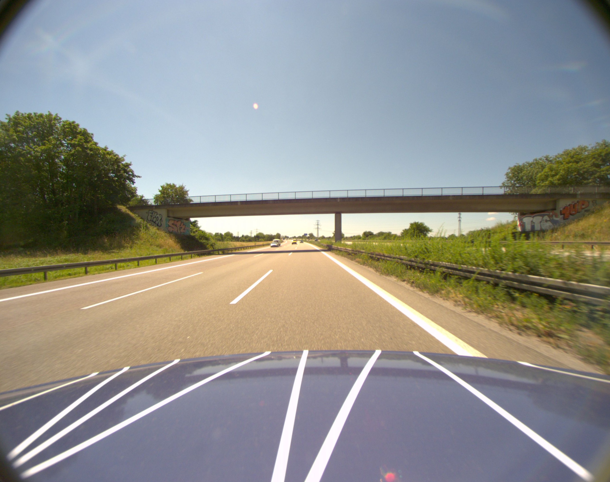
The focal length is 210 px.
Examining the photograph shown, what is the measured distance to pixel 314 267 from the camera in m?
12.9

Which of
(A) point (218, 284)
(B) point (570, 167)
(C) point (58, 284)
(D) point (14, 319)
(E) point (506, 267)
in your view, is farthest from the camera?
(B) point (570, 167)

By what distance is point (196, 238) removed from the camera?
36609mm

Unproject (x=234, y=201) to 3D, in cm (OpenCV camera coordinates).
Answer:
(-1034, -603, 3083)

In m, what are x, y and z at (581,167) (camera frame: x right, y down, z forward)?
(42.82, -11.85, 33.33)

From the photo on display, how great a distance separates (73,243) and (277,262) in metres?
26.3

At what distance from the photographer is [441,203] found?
2884 centimetres

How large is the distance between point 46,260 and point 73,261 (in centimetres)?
155

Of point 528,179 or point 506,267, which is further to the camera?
point 528,179

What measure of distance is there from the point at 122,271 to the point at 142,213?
2375 cm

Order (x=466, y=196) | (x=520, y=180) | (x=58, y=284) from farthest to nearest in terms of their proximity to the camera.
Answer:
(x=520, y=180)
(x=466, y=196)
(x=58, y=284)

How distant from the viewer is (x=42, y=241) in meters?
23.6

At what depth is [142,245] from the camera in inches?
1056

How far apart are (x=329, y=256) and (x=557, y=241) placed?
25071mm

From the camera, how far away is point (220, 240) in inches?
1818

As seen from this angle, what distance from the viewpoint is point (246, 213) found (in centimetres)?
3286

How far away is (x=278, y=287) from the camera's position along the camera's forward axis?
767 centimetres

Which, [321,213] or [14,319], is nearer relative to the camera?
[14,319]

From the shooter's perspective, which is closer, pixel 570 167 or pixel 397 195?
pixel 397 195

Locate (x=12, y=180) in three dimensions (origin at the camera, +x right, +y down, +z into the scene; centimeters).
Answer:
(-3041, -654, 2219)

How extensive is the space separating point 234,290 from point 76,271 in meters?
14.4

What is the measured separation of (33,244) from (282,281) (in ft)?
112

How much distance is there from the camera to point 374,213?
32.4 metres
